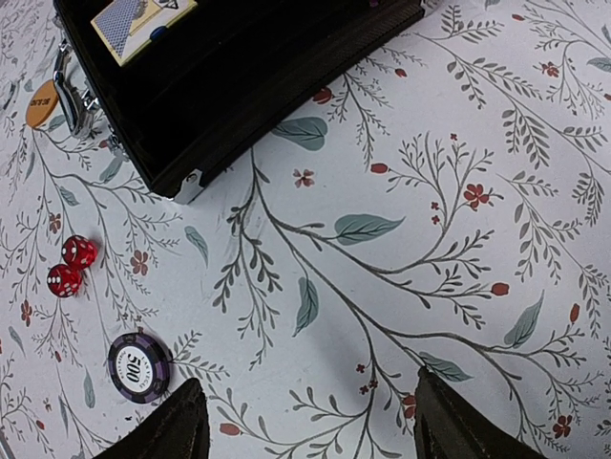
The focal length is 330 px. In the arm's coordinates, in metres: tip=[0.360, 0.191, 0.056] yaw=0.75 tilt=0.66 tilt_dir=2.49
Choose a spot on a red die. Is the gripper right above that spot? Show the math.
Red die: at (64, 279)
Going straight down, the gripper lands at: (325, 362)
Gap right in the image ≈ -0.154 m
Gap up in the image ≈ 0.037 m
Image right, in the arm's axes = (cos(yaw), sin(yaw)) = (cos(0.75), sin(0.75)) = (0.732, 0.682)
Image up, in the arm's axes = (-sin(yaw), cos(yaw)) = (-0.682, 0.732)
Move = gap right * image right + gap up * image up = -0.154 * (0.732, 0.682) + 0.037 * (-0.682, 0.732) = (-0.138, -0.078) m
Goal = tip + move = (0.360, 0.191) + (-0.138, -0.078) = (0.222, 0.113) m
Length of the move = sqrt((-0.138)^2 + (-0.078)^2) = 0.159 m
Lined up (within 0.02 m)? 0.159 >= 0.02, so no
